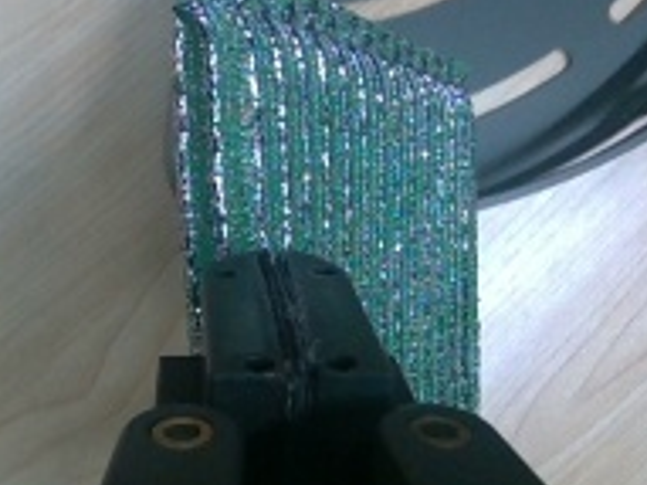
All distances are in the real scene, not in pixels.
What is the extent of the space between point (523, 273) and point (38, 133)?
16.7 cm

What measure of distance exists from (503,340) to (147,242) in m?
0.12

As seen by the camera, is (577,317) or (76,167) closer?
(76,167)

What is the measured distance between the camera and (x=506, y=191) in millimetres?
257

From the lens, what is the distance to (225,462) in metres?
0.07

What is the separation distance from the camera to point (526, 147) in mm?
265

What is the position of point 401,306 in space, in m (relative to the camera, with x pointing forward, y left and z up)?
(0.175, -0.017, -0.015)

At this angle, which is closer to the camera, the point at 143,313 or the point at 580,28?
the point at 143,313

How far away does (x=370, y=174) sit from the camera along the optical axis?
171mm

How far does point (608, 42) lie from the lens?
275mm

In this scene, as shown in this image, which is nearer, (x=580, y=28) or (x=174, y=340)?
(x=174, y=340)

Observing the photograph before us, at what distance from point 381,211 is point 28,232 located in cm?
11.2

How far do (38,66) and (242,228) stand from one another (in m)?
0.13

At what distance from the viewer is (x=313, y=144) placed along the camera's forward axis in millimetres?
154

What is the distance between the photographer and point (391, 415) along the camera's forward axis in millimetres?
79

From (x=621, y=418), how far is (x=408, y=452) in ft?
0.74

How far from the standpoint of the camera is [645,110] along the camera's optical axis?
0.27m

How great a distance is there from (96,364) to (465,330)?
4.34 inches

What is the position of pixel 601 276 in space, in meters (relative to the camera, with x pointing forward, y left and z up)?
(0.272, -0.094, -0.012)

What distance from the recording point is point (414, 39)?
0.26 m

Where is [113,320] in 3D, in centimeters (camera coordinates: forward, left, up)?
(22.3, 6.6, -2.4)
